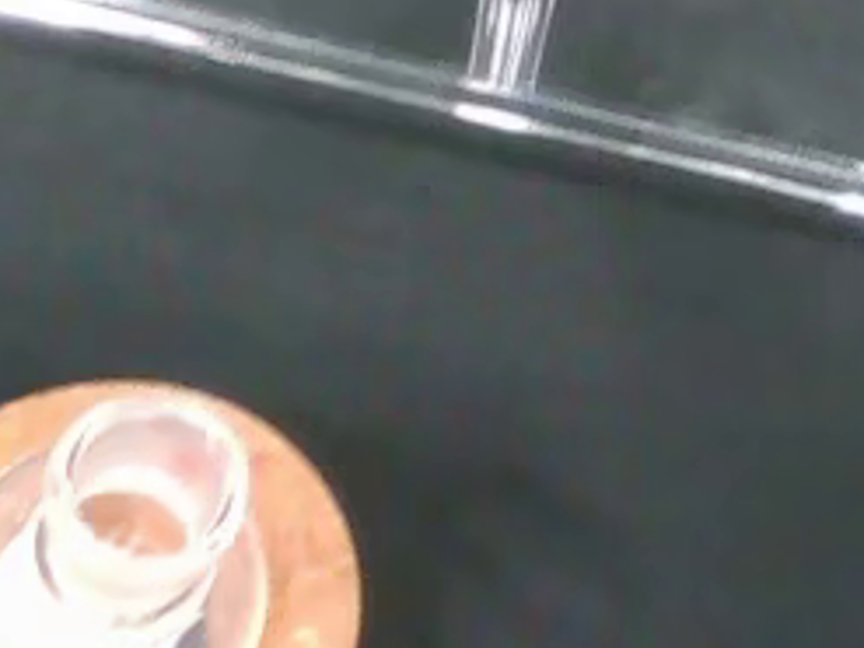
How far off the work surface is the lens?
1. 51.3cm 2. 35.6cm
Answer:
2
